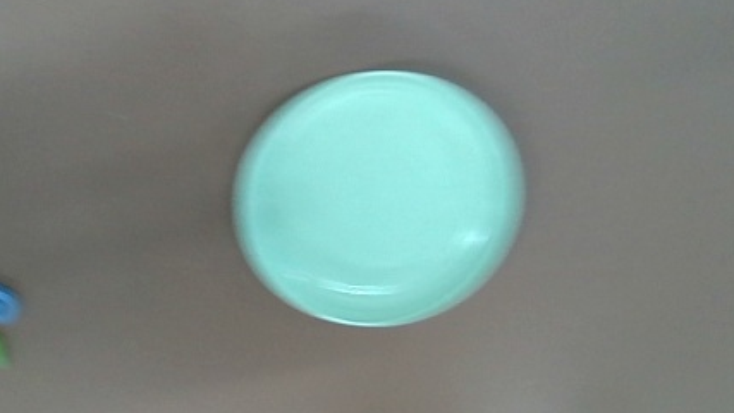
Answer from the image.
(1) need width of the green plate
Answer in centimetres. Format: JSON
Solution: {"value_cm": 21.1}
